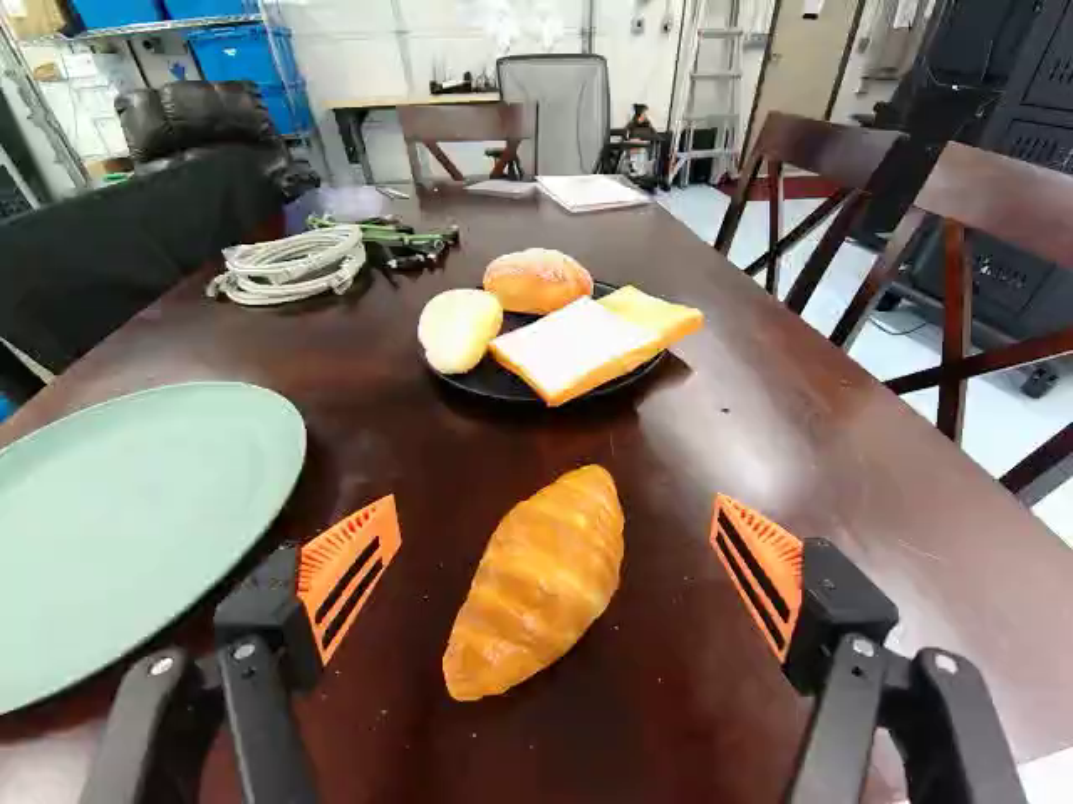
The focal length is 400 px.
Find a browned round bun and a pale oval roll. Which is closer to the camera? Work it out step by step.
Browned round bun: pixel (539, 282), depth ≈ 40.2 cm
Pale oval roll: pixel (458, 332), depth ≈ 34.8 cm
Comparison: 34.8 < 40.2
Answer: pale oval roll
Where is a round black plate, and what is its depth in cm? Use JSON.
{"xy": [476, 386], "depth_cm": 34.9}
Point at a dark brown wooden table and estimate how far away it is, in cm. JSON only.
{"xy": [721, 706], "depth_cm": 18.0}
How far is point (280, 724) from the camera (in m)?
0.087
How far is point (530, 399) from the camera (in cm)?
32.4
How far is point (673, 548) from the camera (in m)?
0.241
